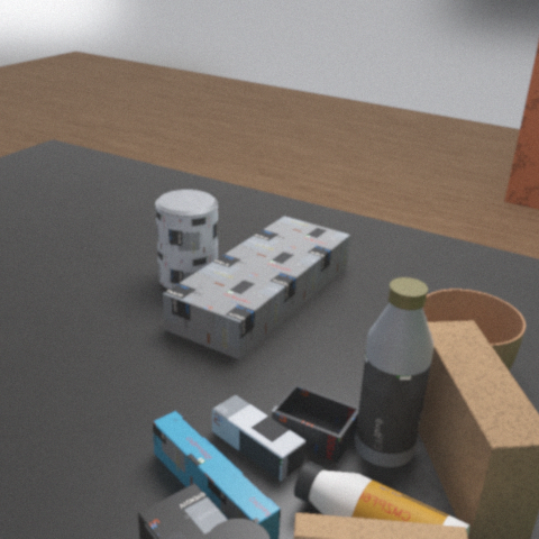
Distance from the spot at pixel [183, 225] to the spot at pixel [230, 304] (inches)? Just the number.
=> 4.9
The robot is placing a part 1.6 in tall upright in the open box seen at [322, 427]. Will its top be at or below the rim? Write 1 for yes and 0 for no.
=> 0
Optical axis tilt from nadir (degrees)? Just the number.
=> 62
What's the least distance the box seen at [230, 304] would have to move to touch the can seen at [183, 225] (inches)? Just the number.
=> 0.4
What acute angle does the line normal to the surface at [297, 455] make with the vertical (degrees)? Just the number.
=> 89
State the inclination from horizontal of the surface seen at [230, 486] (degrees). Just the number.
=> 1
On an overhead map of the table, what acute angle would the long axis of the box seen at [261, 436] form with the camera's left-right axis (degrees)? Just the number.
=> 44
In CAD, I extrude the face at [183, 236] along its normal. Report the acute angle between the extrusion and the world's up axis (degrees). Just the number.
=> 90
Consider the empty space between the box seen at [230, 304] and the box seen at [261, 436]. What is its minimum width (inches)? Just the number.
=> 3.6
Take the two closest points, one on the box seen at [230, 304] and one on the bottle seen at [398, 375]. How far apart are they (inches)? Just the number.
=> 6.2
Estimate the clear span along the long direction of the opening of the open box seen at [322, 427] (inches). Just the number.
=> 2.4
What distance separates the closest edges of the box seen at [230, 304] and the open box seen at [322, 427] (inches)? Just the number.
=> 3.7
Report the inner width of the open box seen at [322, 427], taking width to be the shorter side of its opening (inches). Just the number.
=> 1.6
